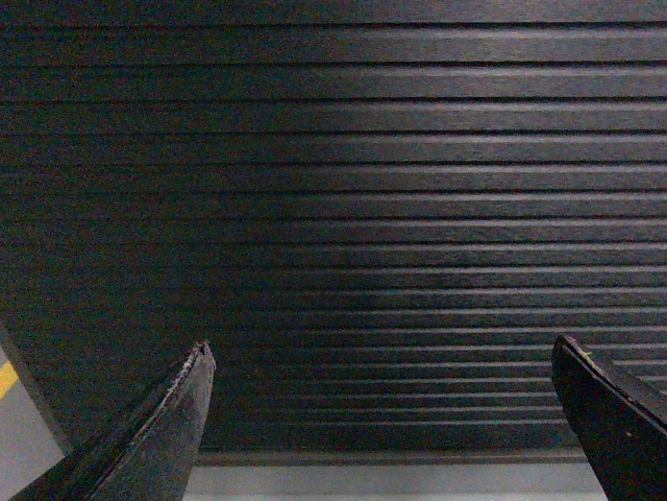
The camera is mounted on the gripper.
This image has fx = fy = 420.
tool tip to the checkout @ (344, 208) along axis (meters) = 0.228
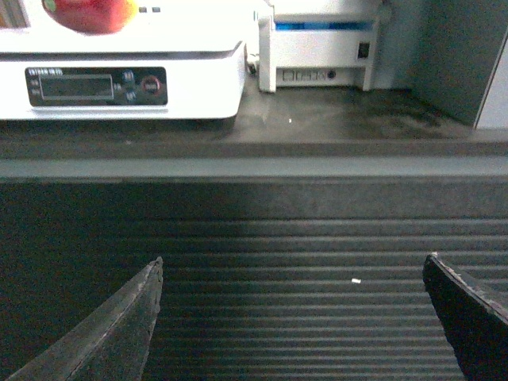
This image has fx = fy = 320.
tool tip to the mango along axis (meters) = 0.287
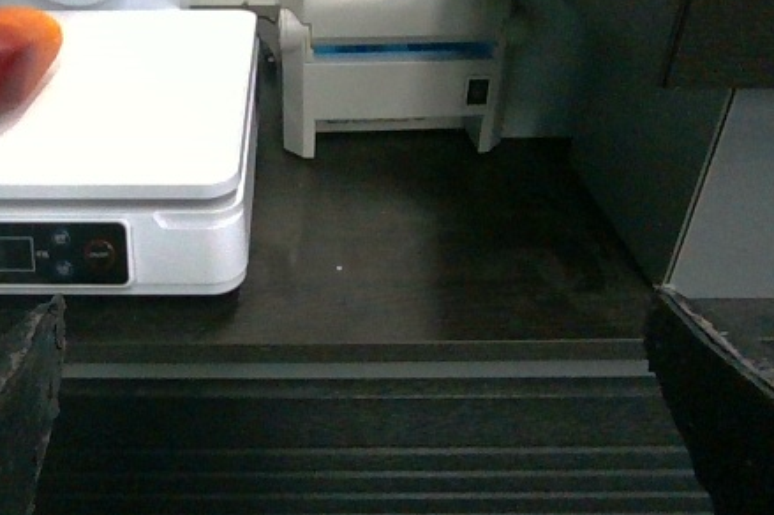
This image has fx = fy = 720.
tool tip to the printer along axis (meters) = 0.410
